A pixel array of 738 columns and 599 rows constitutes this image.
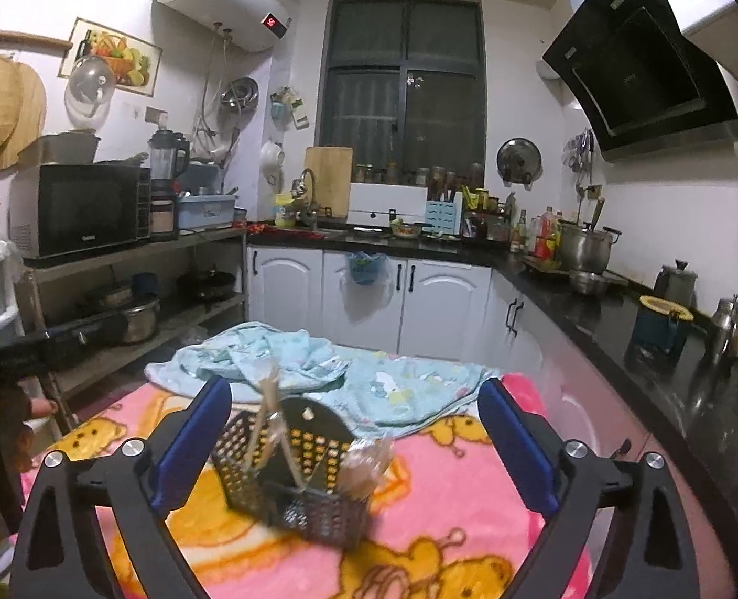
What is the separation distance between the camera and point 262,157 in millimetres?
1741

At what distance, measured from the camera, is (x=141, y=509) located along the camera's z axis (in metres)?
0.045

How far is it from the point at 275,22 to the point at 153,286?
1.616 m

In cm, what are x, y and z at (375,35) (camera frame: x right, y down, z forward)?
(7.1, -194.9, 178.6)

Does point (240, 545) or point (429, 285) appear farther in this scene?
point (429, 285)

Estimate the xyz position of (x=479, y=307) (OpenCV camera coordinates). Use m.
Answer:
(0.534, 0.038, 1.489)

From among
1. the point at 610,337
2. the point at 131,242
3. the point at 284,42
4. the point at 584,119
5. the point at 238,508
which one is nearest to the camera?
the point at 238,508

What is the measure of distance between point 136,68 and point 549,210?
7.138 feet

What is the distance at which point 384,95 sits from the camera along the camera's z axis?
194.4cm

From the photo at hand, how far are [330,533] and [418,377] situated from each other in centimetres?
42.1

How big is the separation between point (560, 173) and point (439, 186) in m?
0.828

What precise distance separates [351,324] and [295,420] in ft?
4.284

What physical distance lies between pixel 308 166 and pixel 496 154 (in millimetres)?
1209

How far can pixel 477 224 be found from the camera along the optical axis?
5.971 feet

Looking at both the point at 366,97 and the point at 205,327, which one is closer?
the point at 205,327

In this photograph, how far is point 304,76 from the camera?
1.823m

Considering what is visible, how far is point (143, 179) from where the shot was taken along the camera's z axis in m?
0.852

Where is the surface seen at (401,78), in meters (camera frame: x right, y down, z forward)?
(0.242, -1.532, 1.852)

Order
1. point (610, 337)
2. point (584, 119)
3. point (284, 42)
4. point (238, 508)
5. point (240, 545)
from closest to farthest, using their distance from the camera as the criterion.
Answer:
point (240, 545) → point (238, 508) → point (610, 337) → point (584, 119) → point (284, 42)

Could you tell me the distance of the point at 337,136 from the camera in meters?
2.066

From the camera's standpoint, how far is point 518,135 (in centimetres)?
170.0

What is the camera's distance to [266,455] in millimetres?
255

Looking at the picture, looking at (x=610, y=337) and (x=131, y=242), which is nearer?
(x=610, y=337)
